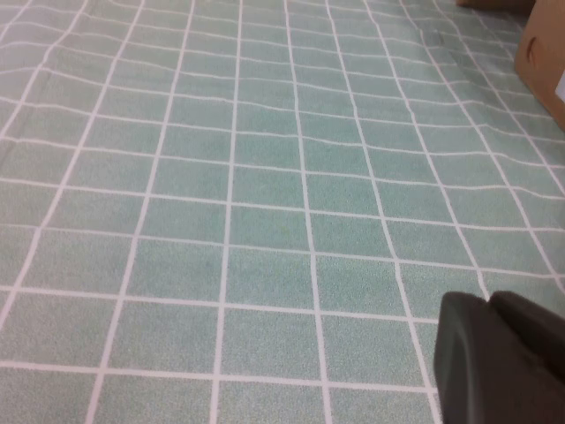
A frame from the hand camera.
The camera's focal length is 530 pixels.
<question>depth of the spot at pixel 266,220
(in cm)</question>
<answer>Somewhere near 30.9 cm.</answer>
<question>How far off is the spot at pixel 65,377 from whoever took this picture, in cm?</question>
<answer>It's roughly 22.1 cm from the lens.</answer>
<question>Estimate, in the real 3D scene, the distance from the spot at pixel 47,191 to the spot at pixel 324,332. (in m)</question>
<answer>Just about 0.173 m.</answer>
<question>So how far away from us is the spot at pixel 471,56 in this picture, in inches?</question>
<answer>I'd say 20.6 in.</answer>
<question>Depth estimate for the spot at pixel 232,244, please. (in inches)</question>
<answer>Approximately 11.5 in.</answer>
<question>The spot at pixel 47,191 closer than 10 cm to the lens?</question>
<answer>no</answer>
